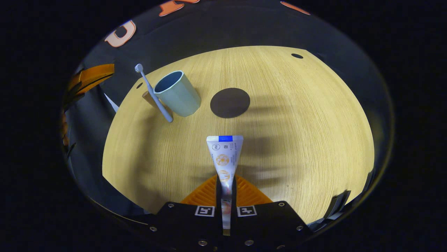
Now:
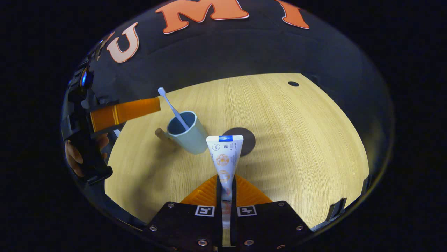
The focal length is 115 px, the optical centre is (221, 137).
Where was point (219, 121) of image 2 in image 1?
[213, 83]
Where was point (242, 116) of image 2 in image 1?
[238, 77]
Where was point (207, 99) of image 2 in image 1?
[203, 66]
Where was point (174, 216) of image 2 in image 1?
on the gripper
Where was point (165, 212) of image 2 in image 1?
on the gripper
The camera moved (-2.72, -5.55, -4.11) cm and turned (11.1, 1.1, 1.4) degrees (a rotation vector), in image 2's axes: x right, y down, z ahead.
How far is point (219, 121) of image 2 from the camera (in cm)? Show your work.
Same point in image 1: (213, 83)
Lens distortion: too large to triangulate
Depth by eye ≈ 37.7 cm
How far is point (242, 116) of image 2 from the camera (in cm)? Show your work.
Same point in image 1: (238, 77)
Lens distortion: too large to triangulate
Depth by eye ≈ 36.9 cm
